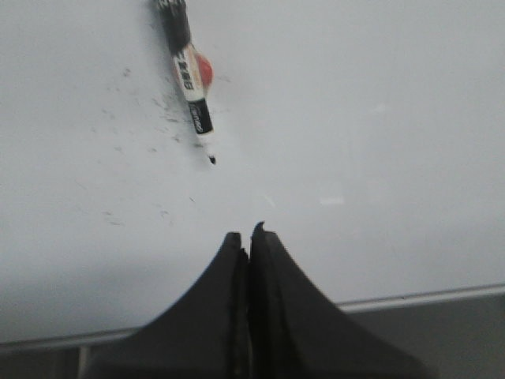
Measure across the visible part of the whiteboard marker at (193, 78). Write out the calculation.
Actual size ≈ 2.8 cm
Endpoints: (179, 84), (211, 72)
Size in pixels = sqrt((211 - 179)^2 + (84 - 72)^2) = 34 px
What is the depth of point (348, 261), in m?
0.433
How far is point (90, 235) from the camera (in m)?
0.376
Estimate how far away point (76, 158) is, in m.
0.336
